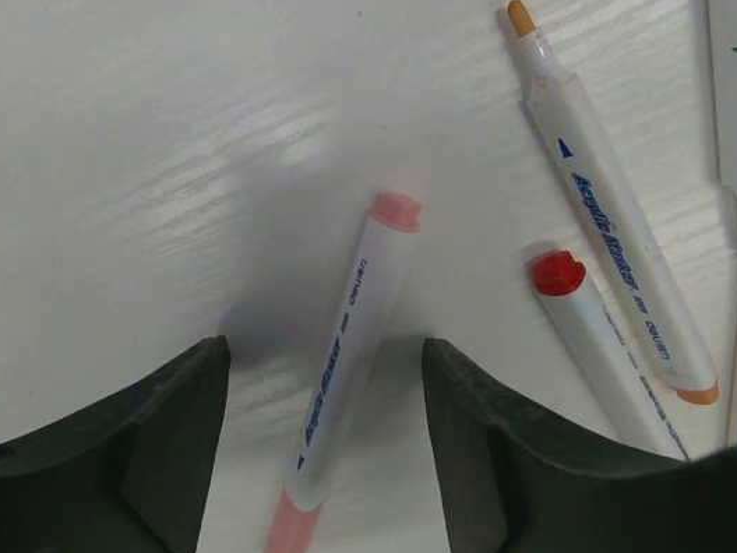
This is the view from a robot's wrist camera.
Of pixel (170, 136) and pixel (383, 524), the one in front from the camera's view is pixel (170, 136).
Pixel (133, 43) lies at roughly 12.5 cm from the camera.
The depth of pixel (348, 189) is 13.6 cm.
distance from pixel (170, 136) to pixel (133, 43) is roughly 2.2 cm
The actual distance between pixel (348, 189) and pixel (432, 391) is close to 5.4 cm.
From the viewpoint of this photo, pixel (432, 391) is 13.5 cm away.
The distance separating pixel (383, 524) and pixel (447, 381) is roughly 7.7 cm.
From where the picture was taken, pixel (425, 140) is about 13.2 cm away.
